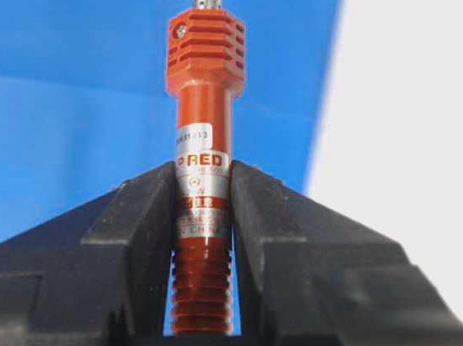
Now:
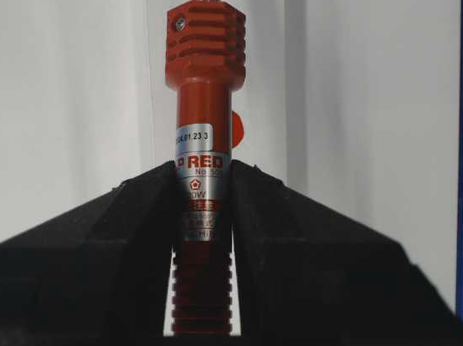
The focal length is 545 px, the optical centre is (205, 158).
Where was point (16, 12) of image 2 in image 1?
out of view
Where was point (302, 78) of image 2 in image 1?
out of view
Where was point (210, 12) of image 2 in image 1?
moved
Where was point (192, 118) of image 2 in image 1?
moved
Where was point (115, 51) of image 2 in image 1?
out of view
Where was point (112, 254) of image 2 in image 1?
on the gripper
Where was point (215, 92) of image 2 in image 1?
moved
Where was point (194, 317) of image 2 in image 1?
moved
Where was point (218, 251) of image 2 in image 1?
moved
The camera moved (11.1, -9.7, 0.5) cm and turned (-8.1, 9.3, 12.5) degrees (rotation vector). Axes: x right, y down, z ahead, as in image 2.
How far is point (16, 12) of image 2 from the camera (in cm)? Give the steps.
In image 1: out of view, so can't triangulate
Estimated depth ≈ 23.6 cm
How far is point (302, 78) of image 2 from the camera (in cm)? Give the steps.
In image 1: out of view, so can't triangulate
Estimated depth ≈ 25.1 cm
